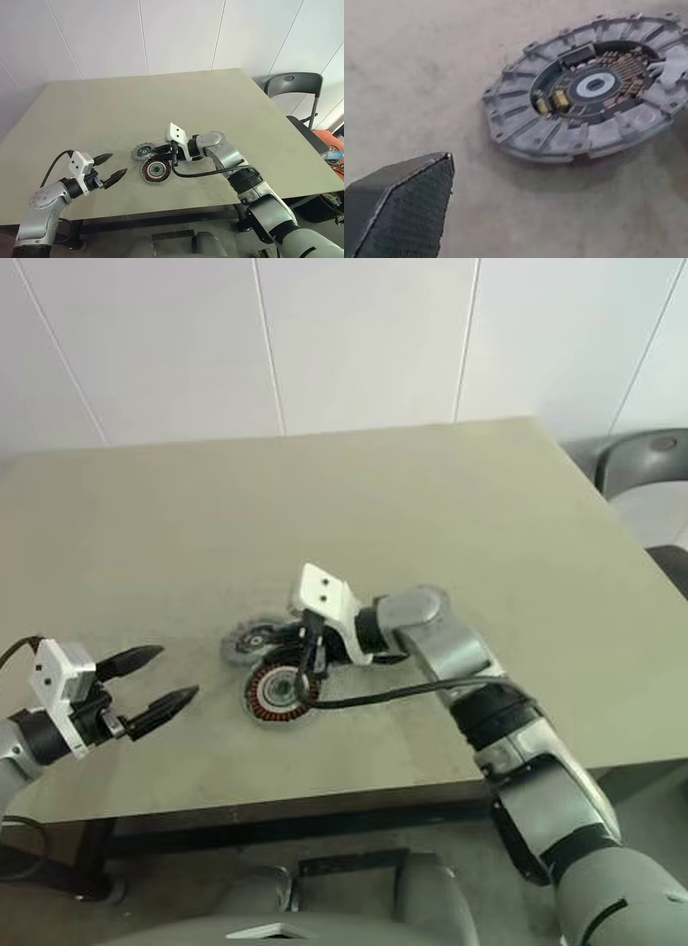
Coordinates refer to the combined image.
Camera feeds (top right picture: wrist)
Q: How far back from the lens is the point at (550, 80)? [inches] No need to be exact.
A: The camera is 8 in from the point at (550, 80).
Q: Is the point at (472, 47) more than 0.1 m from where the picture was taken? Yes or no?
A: yes
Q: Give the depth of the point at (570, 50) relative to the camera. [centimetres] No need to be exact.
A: Its depth is about 22 cm.
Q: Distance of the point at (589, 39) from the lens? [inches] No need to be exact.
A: About 9 in from the camera.
